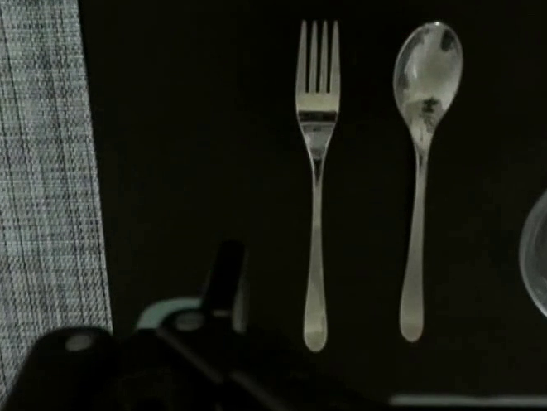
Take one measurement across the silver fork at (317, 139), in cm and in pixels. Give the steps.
Real span ~ 18.1 cm
Opposite edges: (317, 24), (317, 350)
Span in the image = 350 - 24 = 326 px
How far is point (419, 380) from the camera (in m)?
0.357
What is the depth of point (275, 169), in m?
0.321
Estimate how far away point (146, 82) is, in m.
0.307
